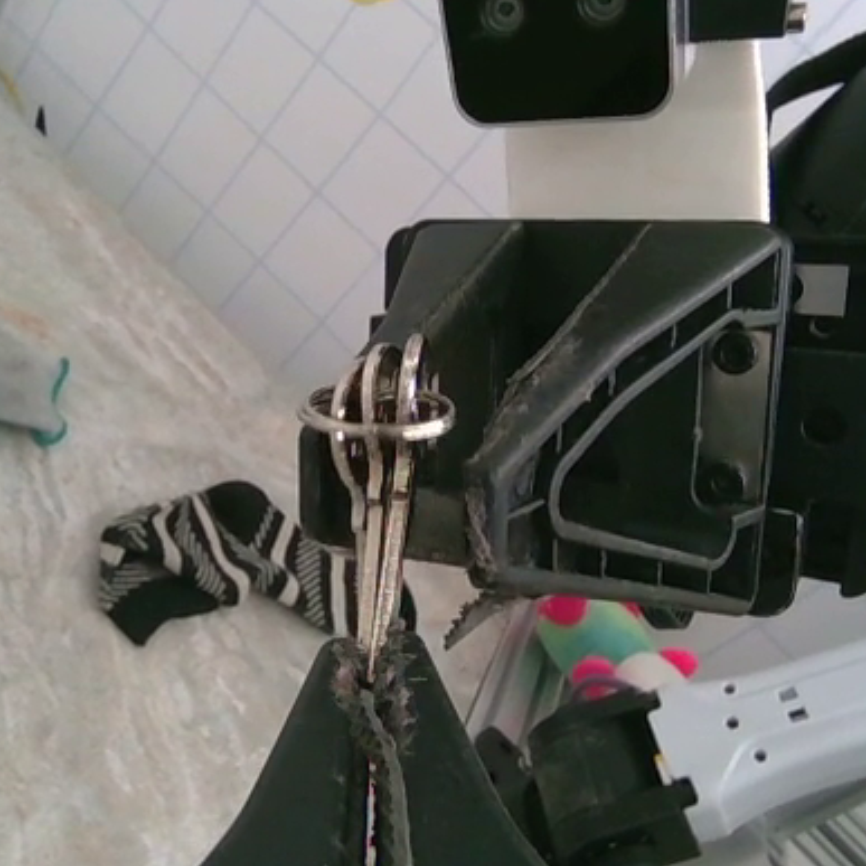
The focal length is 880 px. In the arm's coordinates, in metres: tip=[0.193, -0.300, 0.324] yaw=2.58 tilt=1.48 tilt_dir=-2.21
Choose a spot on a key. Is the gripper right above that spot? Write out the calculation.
Key: at (379, 524)
Going straight down, the gripper lands: below the image
Offset right in the image ≈ -0.006 m
Offset up in the image ≈ 0.014 m
Image right, in the arm's axes = (cos(yaw), sin(yaw)) = (cos(2.58), sin(2.58)) = (-0.846, 0.533)
Image up, in the arm's axes = (-sin(yaw), cos(yaw)) = (-0.533, -0.846)
Move = offset right × image right + offset up × image up = -0.006 × (-0.846, 0.533) + 0.014 × (-0.533, -0.846) = (-0.002, -0.015) m
Goal = tip + move = (0.193, -0.300) + (-0.002, -0.015) = (0.191, -0.315) m
Length of the move = √((-0.002)² + (-0.015)²) = 0.015 m
Lined up (within 0.02 m)? 0.015 < 0.02, so yes
